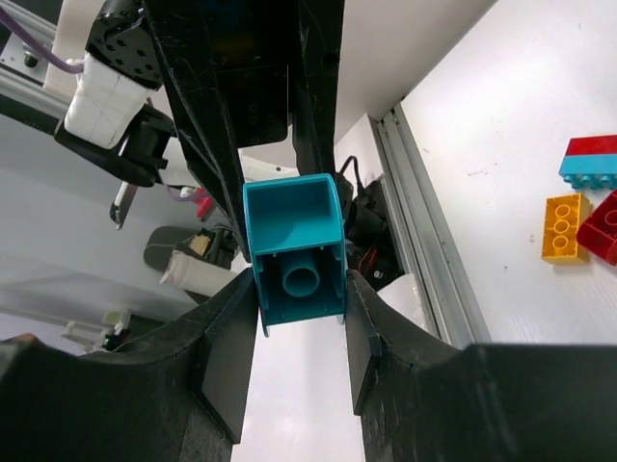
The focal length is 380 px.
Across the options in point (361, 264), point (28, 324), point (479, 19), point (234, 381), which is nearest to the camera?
point (234, 381)

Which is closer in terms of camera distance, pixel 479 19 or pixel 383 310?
pixel 383 310

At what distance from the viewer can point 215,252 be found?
239.9 centimetres

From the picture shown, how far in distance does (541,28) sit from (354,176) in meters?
0.366

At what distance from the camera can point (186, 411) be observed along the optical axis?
2.65 inches

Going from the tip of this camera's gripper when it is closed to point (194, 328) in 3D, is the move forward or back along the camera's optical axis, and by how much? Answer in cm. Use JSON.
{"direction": "back", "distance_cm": 6.3}

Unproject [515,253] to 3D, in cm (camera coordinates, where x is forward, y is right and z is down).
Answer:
(40.4, 21.3, 2.7)

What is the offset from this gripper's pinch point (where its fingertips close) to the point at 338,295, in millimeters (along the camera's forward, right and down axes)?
(-13, 14, 5)

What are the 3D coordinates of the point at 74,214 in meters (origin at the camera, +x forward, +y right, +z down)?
(2.379, -1.538, -0.089)

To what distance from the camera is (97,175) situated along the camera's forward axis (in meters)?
2.453

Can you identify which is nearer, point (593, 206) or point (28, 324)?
point (593, 206)

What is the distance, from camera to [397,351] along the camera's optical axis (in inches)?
2.77

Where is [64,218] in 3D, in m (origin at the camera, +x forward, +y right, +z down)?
(2.349, -1.586, -0.058)

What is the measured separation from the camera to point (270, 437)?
2.137 feet

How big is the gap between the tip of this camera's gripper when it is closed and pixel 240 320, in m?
0.045

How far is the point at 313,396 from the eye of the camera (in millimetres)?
596

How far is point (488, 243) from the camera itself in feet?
1.431

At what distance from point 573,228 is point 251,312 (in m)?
0.343

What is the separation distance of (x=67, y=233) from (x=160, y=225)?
54.9 centimetres

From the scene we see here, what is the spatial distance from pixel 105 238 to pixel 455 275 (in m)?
2.518

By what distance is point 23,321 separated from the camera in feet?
7.348

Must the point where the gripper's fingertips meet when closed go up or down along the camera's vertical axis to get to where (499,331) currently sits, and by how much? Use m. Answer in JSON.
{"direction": "down", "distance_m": 0.088}

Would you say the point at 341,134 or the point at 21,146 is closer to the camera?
the point at 341,134

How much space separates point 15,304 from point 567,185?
2.807m

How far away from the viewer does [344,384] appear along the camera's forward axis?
54.9cm

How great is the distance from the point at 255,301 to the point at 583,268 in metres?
0.339

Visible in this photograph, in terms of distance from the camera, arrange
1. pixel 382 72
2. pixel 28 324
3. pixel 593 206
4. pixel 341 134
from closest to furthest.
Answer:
1. pixel 593 206
2. pixel 382 72
3. pixel 341 134
4. pixel 28 324
